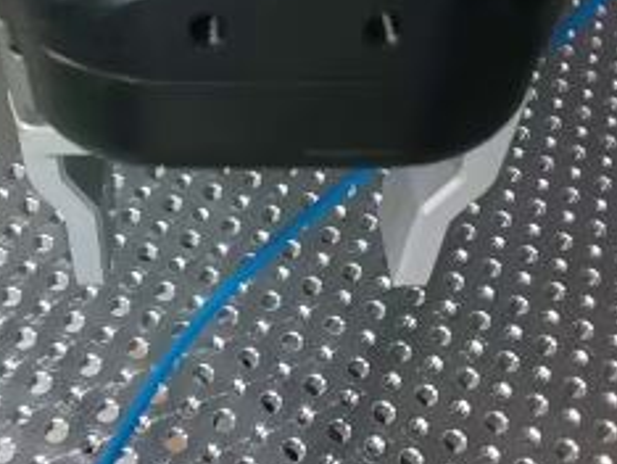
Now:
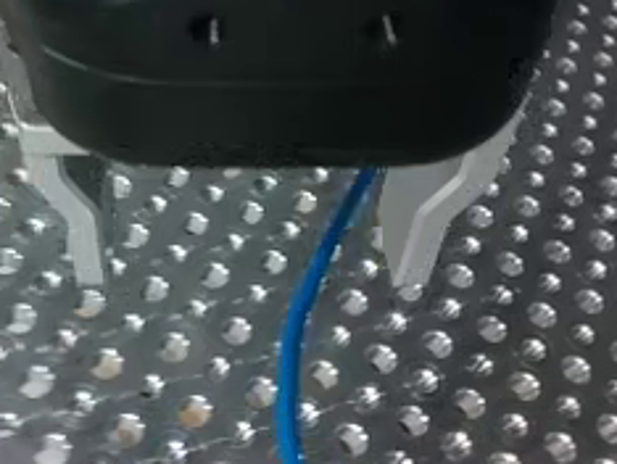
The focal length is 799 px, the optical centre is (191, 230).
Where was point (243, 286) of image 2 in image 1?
[128, 415]
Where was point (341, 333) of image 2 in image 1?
[210, 447]
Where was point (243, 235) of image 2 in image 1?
[129, 369]
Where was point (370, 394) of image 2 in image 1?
out of view
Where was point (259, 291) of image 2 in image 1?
[142, 418]
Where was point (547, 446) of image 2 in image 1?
out of view
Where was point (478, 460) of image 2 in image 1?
out of view
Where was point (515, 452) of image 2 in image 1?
out of view
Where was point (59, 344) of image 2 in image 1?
out of view
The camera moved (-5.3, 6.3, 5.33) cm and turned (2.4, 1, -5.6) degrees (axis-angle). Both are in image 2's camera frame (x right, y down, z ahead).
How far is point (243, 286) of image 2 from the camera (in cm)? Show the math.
In image 1: (128, 415)
Lens distortion: small
Without the rotation = (128, 415) rotated by (-2.4, -1, 5.6) degrees = (94, 443)
Parallax in y = 443 - 286 = 157 px
Pixels from centre = 443 - 230 = 213 px
Depth = (focal length · move down - pixels from centre · move ahead) / parallax = (799 · 6.3 - 213 · 5.33) / 157 = (5033.7 - 1135.29) / 157 = 3898.41 / 157 = 24.8 cm
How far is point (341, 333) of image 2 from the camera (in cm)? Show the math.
In image 1: (210, 447)
Lens distortion: small
Without the rotation = (210, 447) rotated by (-2.4, -1, 5.6) degrees = (173, 483)
Parallax in x = 173 - 341 = -168 px
Pixels from centre = 173 - 191 = -18 px
Depth = (focal length · move right - pixels from centre · move ahead) / parallax = (799 · (-5.3) - (-18) · 5.33) / (-168) = (-4234.7 - (-95.94)) / (-168) = -4138.76 / (-168) = 24.6 cm
